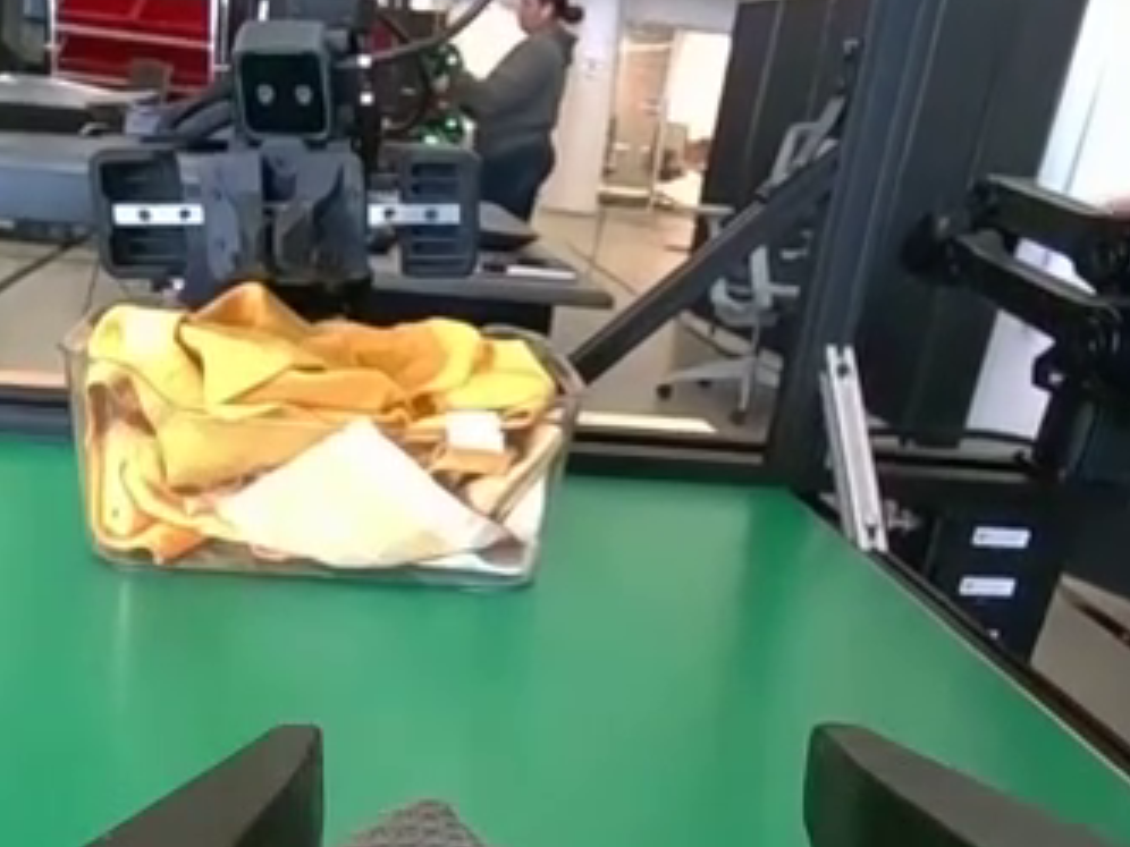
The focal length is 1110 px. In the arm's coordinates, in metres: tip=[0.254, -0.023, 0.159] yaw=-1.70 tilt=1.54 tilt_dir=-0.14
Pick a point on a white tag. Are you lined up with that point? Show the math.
White tag: pixel (471, 426)
Spot straight below the gripper: below the picture
Error right in the picture ≈ -0.001 m
Error up in the picture ≈ 0.439 m
Picture right, in the arm's axes = (cos(yaw), sin(yaw)) = (cos(-1.70), sin(-1.70)) = (-0.129, -0.992)
Picture up, in the arm's axes = (-sin(yaw), cos(yaw)) = (0.992, -0.129)
Move = error right * picture right + error up * picture up = -0.001 * (-0.129, -0.992) + 0.439 * (0.992, -0.129) = (0.436, -0.056) m
New position = tip + move = (0.254, -0.023) + (0.436, -0.056) = (0.690, -0.079) m
Distance to move = sqrt(0.436^2 + (-0.056)^2) = 0.440 m
Lined up (within 0.02 m)? 0.440 >= 0.02, so no
